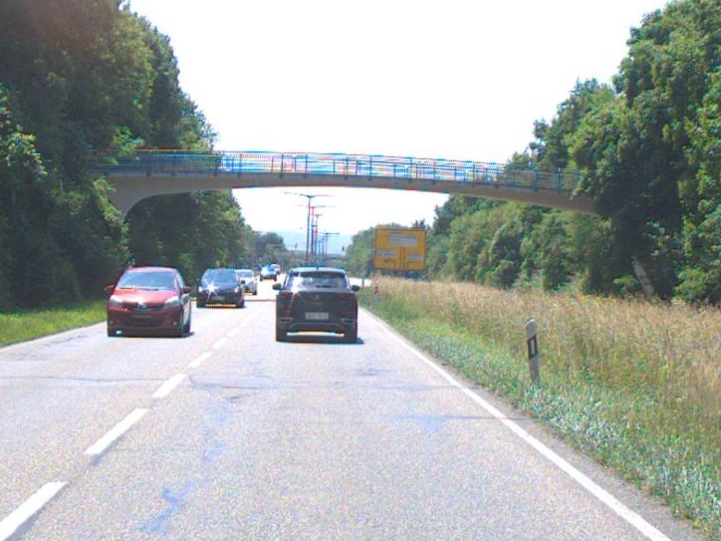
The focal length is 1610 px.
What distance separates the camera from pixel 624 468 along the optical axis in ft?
40.4

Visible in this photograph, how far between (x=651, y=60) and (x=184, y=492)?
217 ft

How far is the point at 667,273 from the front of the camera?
71827mm

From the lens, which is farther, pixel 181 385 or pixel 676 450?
pixel 181 385

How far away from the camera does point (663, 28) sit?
75114 mm

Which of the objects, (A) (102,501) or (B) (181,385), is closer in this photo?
(A) (102,501)

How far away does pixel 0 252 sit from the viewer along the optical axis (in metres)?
49.8

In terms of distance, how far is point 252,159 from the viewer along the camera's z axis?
79.6 meters

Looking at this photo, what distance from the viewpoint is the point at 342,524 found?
9.60 meters

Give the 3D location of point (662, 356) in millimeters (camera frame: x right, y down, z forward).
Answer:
(3662, 990, 19524)

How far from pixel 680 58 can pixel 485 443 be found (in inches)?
2130

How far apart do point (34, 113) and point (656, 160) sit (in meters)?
30.7

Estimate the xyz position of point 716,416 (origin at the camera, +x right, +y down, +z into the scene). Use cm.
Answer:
(336, 132, 1518)

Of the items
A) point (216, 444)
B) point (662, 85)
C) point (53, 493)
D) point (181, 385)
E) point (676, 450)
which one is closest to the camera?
point (53, 493)

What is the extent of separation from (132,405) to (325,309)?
1550 centimetres

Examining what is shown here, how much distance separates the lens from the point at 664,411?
50.7ft

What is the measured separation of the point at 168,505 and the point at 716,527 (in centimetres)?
345

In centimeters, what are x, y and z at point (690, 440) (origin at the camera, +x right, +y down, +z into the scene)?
(293, 145, 1432)

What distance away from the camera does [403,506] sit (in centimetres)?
1040

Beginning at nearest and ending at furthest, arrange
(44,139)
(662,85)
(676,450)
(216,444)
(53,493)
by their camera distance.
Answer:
(53,493)
(676,450)
(216,444)
(44,139)
(662,85)

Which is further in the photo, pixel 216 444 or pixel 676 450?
pixel 216 444

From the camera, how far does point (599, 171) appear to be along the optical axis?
7541cm

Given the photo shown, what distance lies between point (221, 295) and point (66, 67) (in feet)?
33.6
